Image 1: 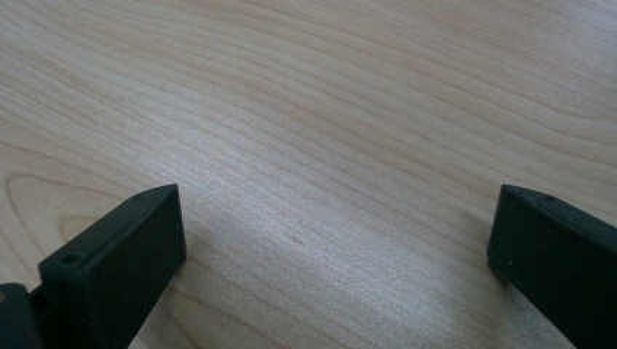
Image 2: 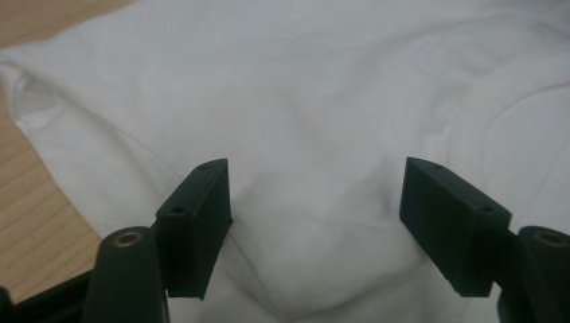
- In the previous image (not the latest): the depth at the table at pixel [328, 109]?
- 121 millimetres.
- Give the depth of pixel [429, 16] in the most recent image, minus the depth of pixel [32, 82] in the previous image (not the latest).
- 51 millimetres.
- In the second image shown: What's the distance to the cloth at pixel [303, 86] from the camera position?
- 153 millimetres.
